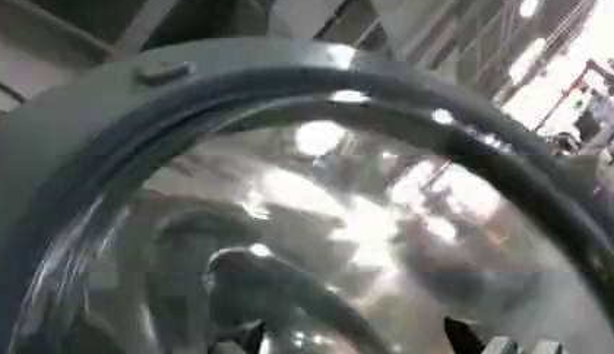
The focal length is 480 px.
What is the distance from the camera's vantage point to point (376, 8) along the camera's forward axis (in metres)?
5.692

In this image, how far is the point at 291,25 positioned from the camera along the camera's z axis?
544.4 cm

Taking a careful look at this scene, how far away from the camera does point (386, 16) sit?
5.973 meters

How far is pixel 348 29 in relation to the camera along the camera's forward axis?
19.949ft

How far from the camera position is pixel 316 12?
5.535 meters
